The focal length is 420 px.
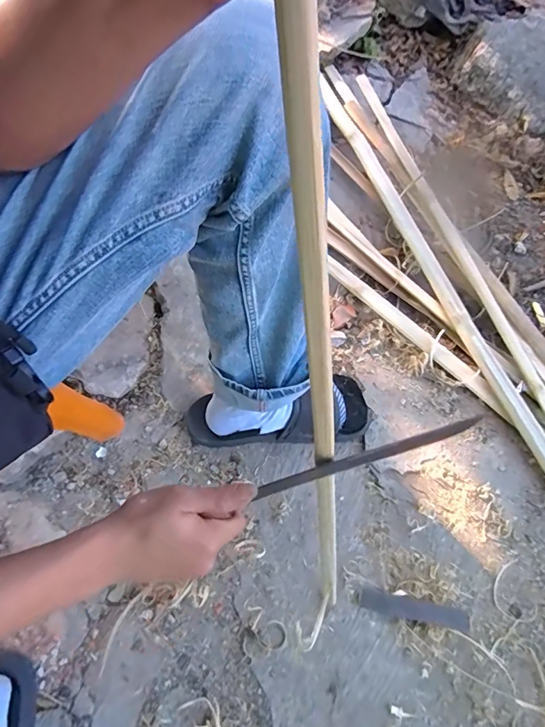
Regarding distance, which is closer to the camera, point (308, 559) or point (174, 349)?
point (308, 559)

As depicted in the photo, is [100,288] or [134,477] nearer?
[100,288]

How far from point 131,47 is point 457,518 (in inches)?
26.39

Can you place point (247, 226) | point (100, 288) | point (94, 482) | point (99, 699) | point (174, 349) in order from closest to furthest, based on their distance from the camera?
point (100, 288) < point (247, 226) < point (99, 699) < point (94, 482) < point (174, 349)

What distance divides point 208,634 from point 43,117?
0.602m

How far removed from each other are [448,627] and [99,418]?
1.814 ft

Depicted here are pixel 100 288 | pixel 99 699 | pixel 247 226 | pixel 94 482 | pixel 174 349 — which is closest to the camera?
pixel 100 288

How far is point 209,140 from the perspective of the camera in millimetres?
284

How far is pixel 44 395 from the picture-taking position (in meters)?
0.308

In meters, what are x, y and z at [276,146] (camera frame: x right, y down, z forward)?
(0.003, -0.161, 0.311)

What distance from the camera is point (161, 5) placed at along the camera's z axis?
0.563 ft

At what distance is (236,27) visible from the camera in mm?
267

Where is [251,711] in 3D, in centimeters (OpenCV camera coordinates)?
(-2.6, 44.1, 53.3)

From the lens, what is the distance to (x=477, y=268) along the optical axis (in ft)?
2.446

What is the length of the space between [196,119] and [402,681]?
674 millimetres

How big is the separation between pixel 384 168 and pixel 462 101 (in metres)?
0.305

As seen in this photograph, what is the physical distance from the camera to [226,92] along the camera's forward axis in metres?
0.275

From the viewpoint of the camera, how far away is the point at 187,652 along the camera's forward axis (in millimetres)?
554

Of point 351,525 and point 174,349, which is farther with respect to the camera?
point 174,349

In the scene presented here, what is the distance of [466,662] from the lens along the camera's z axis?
21.85 inches

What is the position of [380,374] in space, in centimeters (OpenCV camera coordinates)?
(18.4, 1.8, 71.6)

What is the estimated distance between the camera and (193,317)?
2.347 feet

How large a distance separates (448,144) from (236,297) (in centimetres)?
78.3
